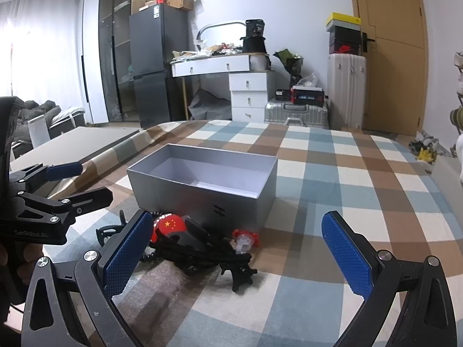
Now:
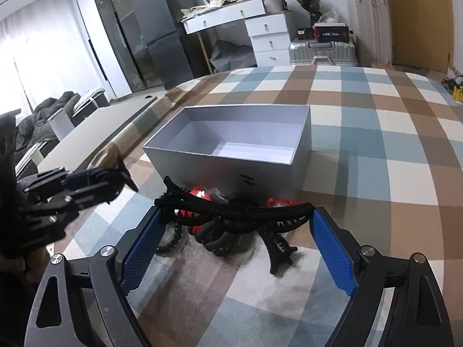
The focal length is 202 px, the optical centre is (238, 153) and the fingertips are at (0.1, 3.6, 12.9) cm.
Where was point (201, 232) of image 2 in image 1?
[172, 250]
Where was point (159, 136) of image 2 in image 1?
[143, 164]
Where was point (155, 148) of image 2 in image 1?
[139, 172]
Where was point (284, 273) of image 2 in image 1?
[245, 291]
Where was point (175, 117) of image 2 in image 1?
[158, 151]
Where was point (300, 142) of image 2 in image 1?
[265, 185]
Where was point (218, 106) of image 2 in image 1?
[198, 148]
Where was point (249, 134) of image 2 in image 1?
[221, 176]
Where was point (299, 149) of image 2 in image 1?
[264, 191]
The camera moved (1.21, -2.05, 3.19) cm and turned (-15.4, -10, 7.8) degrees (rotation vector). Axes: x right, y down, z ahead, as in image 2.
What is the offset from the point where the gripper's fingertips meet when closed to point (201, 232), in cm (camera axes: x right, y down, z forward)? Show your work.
Match in image 1: (172, 250)
Lens distortion: too large to triangulate
Depth by eye: about 16.2 cm
Right of the camera: about -3.2 cm
Down from the camera: about 6.8 cm
Offset = (right, down, depth) - fingertips = (-3.2, 6.8, 16.2) - (0.1, 3.6, 12.9) = (-3.3, 3.2, 3.3) cm
Would the fingertips close on that exact spot? no
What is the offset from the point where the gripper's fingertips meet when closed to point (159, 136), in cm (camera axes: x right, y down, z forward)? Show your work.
Match in image 1: (143, 164)
Lens distortion: too large to triangulate
Depth by eye: about 25.2 cm
Right of the camera: about -10.4 cm
Down from the camera: about -2.2 cm
Offset = (right, down, depth) - fingertips = (-10.4, -2.2, 25.2) - (0.1, 3.6, 12.9) = (-10.5, -5.8, 12.3) cm
Would the fingertips close on that exact spot? no
